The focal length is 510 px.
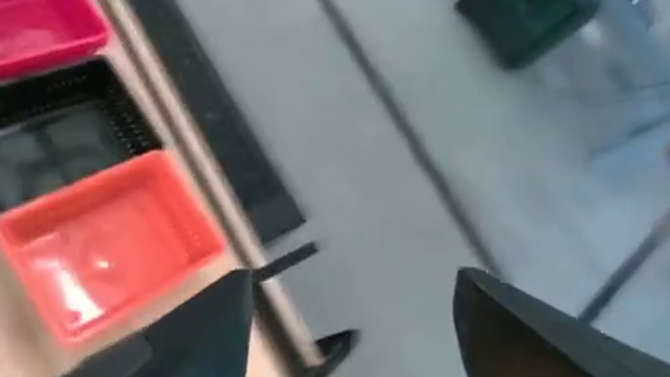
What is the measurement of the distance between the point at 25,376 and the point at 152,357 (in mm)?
467

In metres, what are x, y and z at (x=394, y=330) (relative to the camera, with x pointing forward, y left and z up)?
(1.699, -0.198, -0.476)

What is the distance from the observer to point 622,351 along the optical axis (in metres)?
0.071

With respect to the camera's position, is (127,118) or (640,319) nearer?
(127,118)

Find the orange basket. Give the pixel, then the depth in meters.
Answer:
(104, 256), 0.450 meters

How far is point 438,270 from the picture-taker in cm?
191.8

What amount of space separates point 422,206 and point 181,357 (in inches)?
78.24

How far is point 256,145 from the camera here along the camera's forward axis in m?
1.004

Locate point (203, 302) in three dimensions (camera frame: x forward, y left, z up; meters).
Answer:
(0.083, 0.022, -0.019)

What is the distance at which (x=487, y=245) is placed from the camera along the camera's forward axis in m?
2.123

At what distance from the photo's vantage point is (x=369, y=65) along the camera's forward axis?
220.7 centimetres

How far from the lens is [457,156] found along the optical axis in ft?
7.425

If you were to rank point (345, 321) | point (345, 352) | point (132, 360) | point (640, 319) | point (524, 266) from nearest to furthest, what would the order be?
1. point (132, 360)
2. point (345, 352)
3. point (345, 321)
4. point (524, 266)
5. point (640, 319)

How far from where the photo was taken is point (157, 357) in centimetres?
6.3

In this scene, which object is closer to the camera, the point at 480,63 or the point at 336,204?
the point at 336,204

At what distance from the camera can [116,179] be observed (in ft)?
1.449

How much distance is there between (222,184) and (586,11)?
241.8cm

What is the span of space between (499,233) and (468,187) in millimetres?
235
